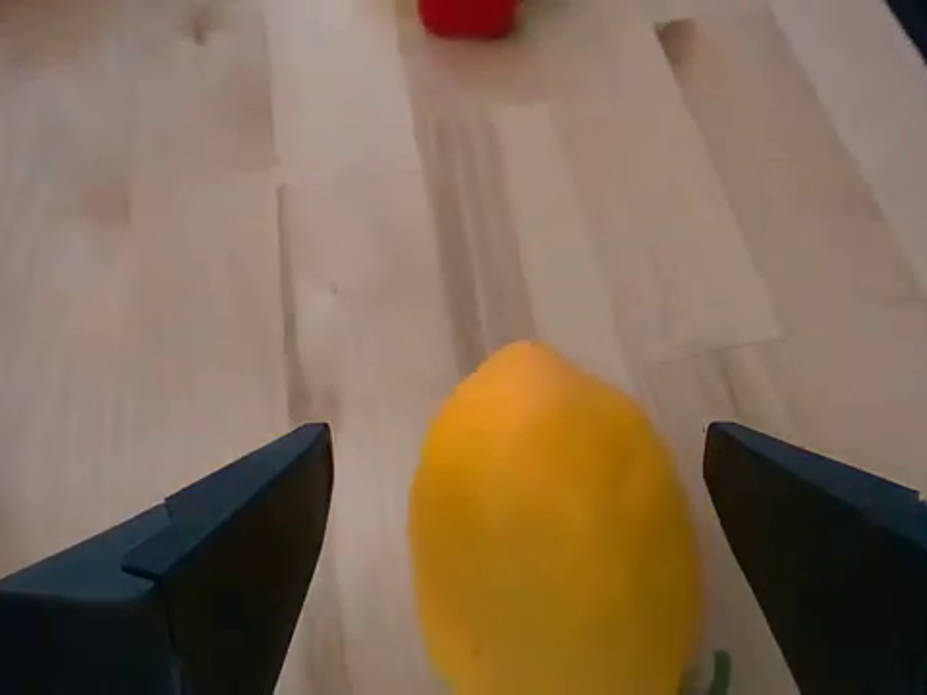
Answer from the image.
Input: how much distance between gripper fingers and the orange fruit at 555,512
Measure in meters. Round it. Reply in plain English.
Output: 0.01 m away.
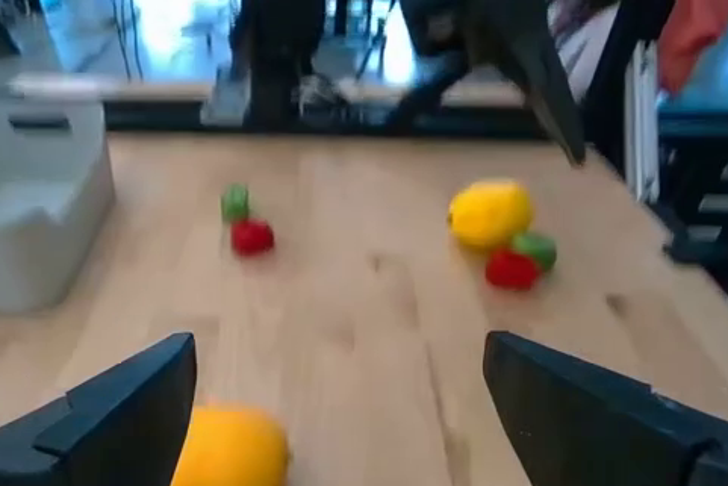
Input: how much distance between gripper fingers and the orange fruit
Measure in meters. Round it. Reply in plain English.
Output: 0.13 m away.
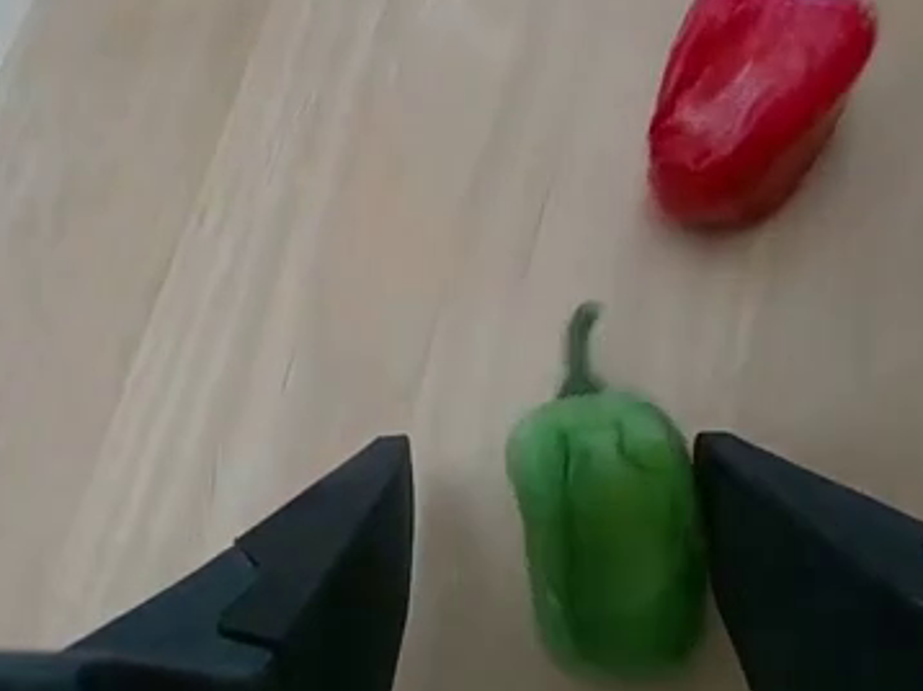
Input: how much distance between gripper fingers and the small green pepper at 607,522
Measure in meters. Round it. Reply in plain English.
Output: 0.01 m away.
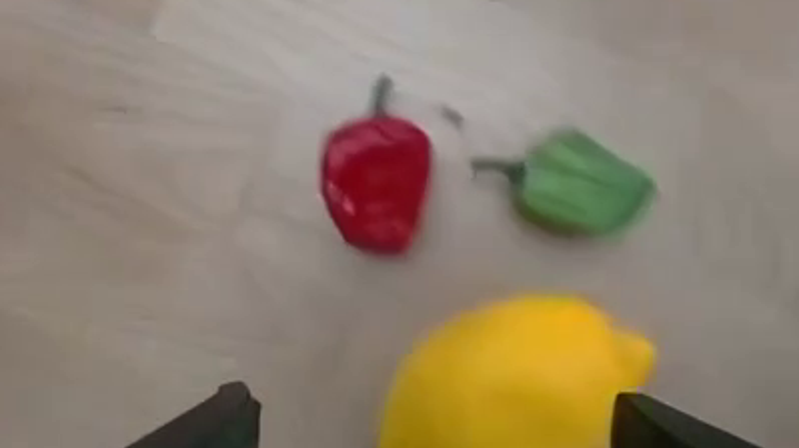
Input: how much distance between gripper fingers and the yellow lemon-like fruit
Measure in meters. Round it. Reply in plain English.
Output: 0.04 m away.
